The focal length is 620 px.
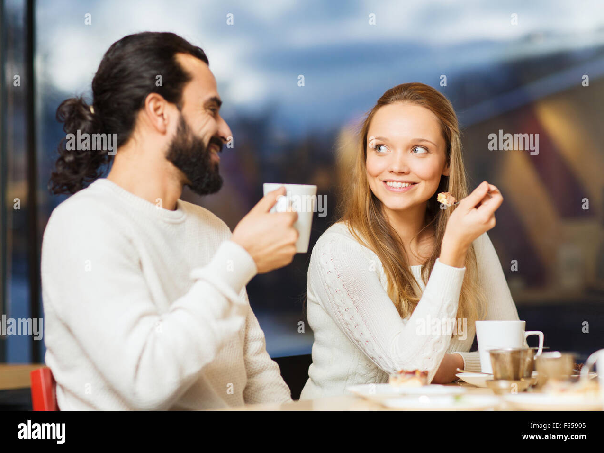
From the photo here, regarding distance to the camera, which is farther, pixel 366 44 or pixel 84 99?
pixel 366 44

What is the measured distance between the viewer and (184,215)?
4.68 ft

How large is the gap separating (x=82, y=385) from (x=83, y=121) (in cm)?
61

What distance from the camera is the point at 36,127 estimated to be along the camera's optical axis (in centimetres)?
383

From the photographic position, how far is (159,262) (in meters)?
1.28

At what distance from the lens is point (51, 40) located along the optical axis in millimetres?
3980

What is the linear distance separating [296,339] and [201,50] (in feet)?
11.7

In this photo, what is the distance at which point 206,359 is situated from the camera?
1.05 m

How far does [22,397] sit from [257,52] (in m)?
3.03

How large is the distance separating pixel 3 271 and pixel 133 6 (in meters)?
2.04

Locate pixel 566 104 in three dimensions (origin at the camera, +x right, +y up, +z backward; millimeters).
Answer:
(2062, 952, -4817)

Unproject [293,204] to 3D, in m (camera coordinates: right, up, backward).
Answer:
(-0.02, 0.04, -1.21)

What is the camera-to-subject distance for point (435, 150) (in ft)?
6.04

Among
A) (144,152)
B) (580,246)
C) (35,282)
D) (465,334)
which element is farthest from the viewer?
(580,246)

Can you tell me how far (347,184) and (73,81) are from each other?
2.77 meters

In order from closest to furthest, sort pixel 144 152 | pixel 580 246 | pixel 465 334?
1. pixel 144 152
2. pixel 465 334
3. pixel 580 246

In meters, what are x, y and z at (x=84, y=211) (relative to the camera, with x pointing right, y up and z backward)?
(-0.41, 0.03, -1.16)

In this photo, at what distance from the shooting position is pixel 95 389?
1.16 metres

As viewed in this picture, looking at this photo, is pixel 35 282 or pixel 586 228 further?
pixel 586 228

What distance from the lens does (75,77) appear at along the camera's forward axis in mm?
4101

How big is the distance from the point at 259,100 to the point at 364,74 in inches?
33.0

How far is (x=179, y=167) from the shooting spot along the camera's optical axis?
4.45ft

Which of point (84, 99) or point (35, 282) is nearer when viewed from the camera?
point (84, 99)
